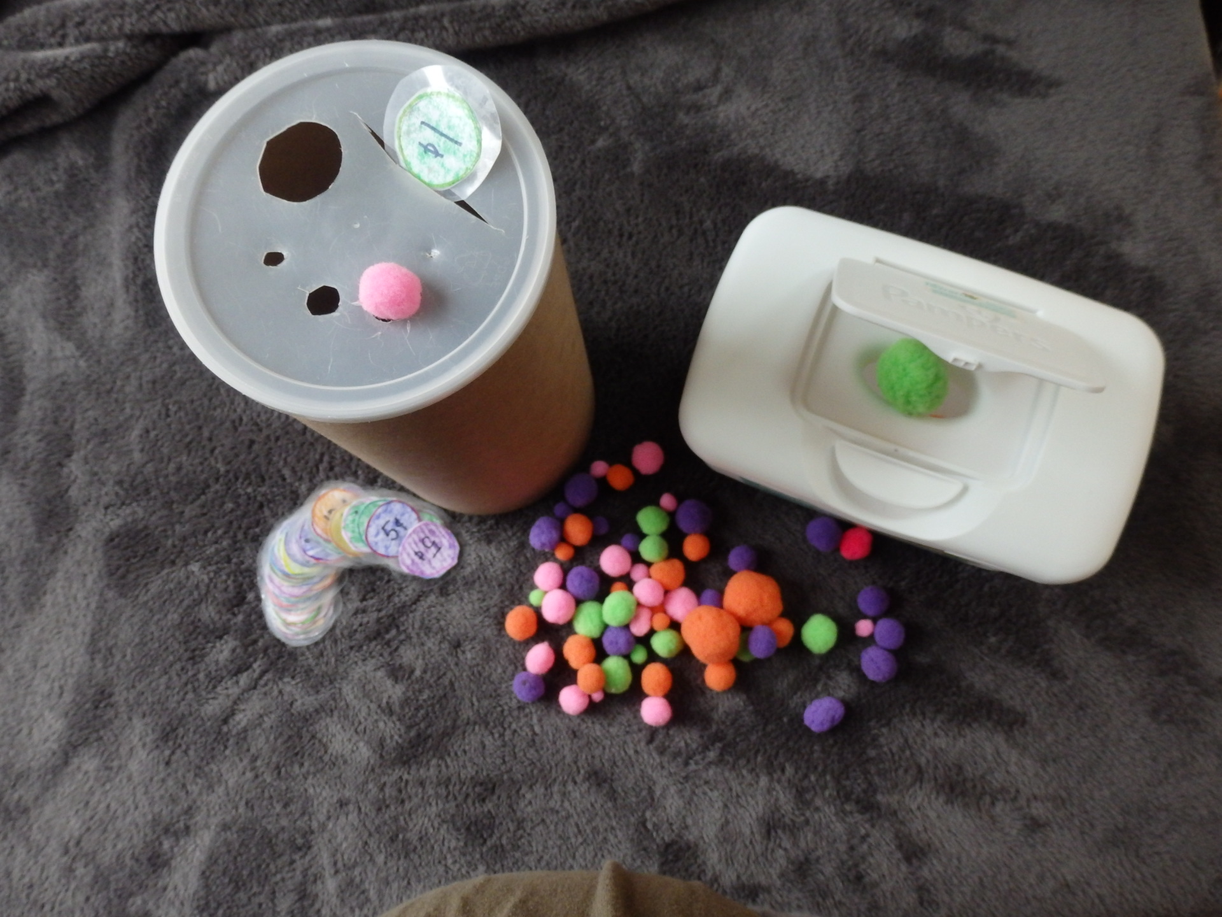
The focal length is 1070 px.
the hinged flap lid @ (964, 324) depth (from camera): 409 millimetres.
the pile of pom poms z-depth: 531 millimetres.
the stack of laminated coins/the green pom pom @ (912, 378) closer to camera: The green pom pom.
